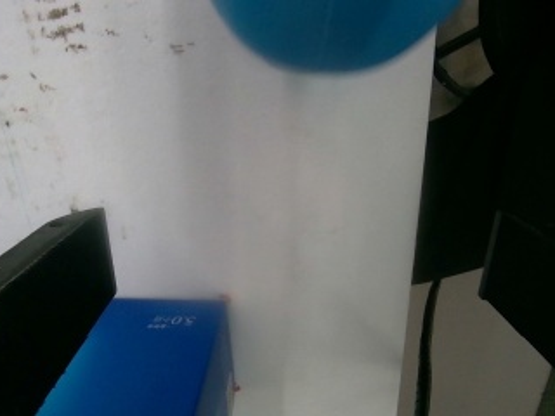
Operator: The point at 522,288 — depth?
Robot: 8.6 centimetres.
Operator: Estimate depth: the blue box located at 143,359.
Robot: 23.8 centimetres.
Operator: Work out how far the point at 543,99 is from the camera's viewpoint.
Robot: 40.7 centimetres.
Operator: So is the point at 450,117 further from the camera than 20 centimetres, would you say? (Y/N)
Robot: Y.
